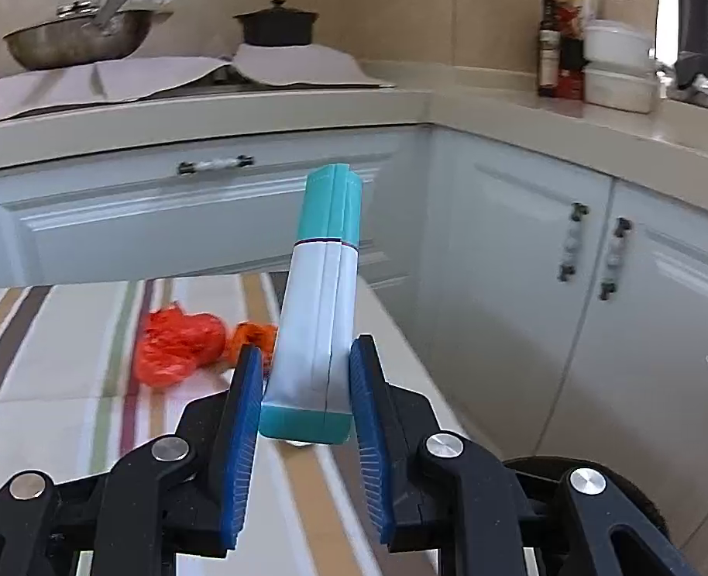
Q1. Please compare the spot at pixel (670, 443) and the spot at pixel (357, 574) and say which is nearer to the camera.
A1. The spot at pixel (357, 574)

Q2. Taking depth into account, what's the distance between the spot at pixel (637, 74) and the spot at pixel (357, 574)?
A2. 1052 mm

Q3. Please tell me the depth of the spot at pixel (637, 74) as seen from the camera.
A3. 823 mm

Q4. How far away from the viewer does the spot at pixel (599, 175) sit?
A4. 574 mm

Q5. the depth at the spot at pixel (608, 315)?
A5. 616 mm

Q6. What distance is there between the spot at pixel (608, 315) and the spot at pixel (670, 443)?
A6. 215 mm

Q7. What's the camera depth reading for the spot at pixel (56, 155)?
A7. 542 mm

